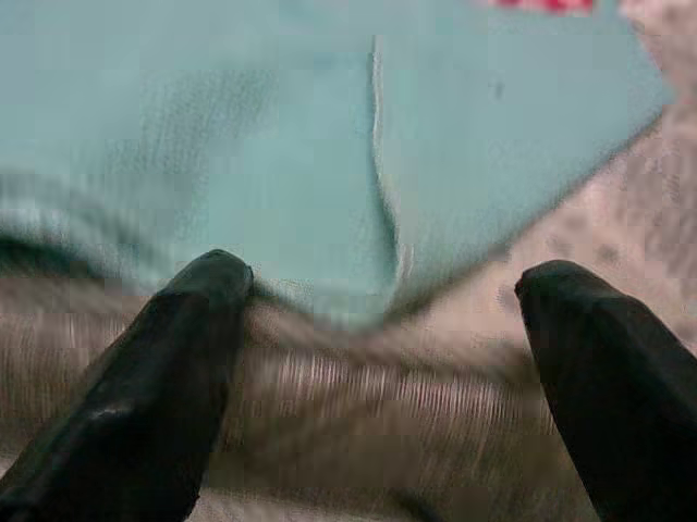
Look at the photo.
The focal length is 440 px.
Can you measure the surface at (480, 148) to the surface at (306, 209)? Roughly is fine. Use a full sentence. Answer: A straight line from the surface at (480, 148) to the surface at (306, 209) would be 0.07 m long.
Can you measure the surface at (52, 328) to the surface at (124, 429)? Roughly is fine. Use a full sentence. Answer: A straight line from the surface at (52, 328) to the surface at (124, 429) would be 0.07 m long.
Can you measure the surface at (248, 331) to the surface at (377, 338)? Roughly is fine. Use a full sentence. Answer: A straight line from the surface at (248, 331) to the surface at (377, 338) would be 0.03 m long.
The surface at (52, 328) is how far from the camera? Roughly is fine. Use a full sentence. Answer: The depth of the surface at (52, 328) is 0.11 m.
